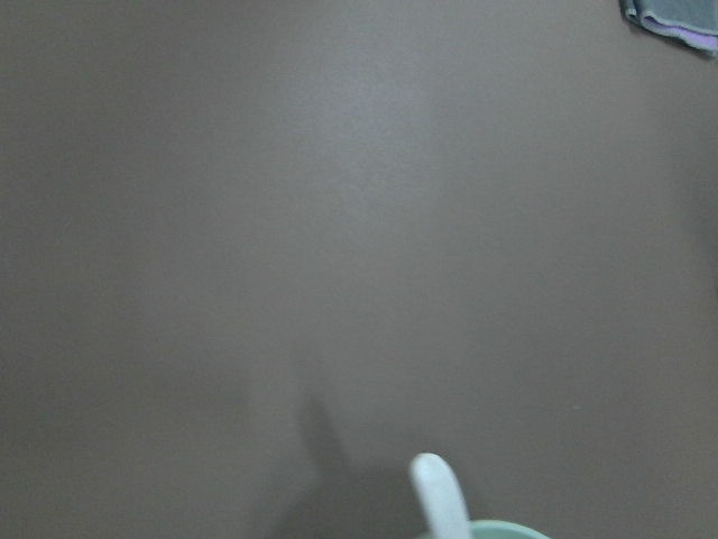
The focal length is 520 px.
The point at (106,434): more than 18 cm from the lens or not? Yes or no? yes
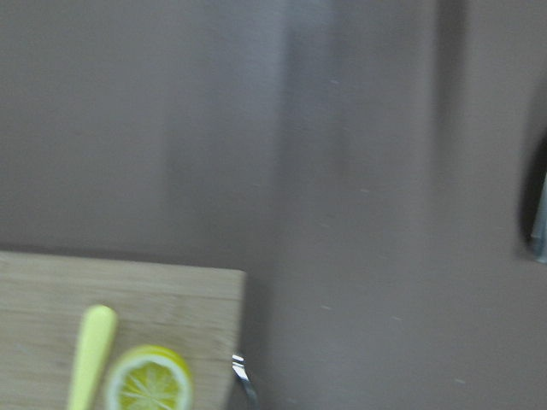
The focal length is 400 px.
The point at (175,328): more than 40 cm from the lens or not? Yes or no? no
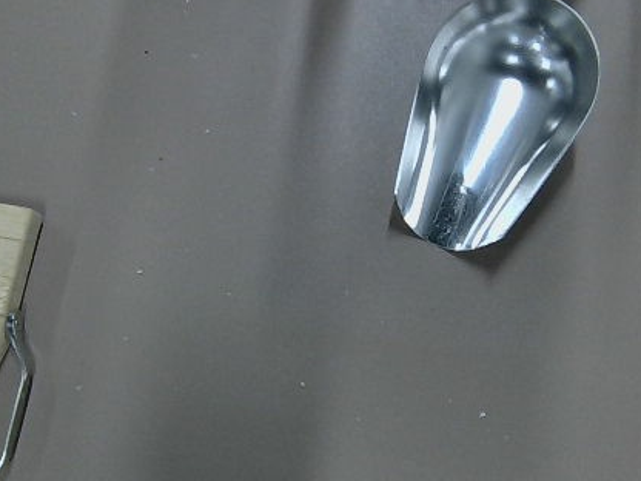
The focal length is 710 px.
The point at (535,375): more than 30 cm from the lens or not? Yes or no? yes
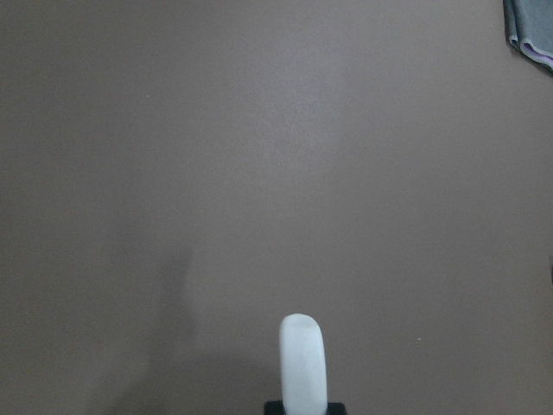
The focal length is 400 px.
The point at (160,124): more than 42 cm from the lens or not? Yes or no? no
